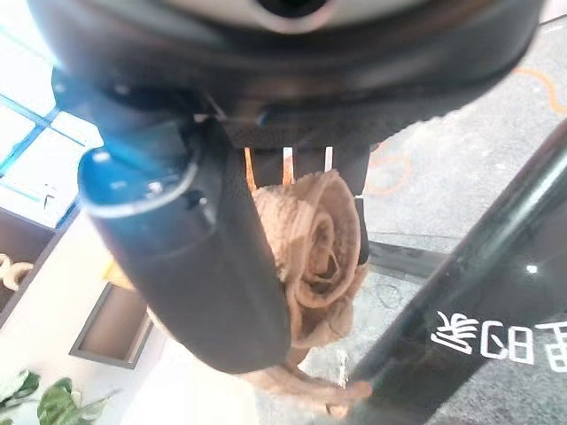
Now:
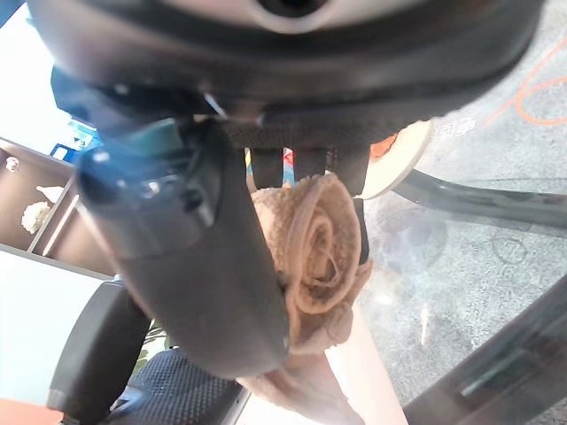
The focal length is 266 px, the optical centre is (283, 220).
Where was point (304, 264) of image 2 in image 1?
moved
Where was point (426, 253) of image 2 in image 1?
hidden
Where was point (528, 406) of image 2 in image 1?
out of view
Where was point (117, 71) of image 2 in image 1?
on the gripper
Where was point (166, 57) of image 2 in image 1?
on the gripper
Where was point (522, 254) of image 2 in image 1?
[398, 300]
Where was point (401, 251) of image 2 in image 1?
hidden
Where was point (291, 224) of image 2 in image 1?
moved
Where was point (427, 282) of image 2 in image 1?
hidden
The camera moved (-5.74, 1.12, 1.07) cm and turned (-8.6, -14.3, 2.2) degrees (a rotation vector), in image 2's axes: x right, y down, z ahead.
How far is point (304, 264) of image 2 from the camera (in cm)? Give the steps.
Same point in image 1: it moved, so can't triangulate
Estimated depth ≈ 8.3 cm
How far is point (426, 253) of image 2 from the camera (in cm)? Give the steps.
Same point in image 1: hidden, so can't triangulate
Estimated depth ≈ 64.8 cm
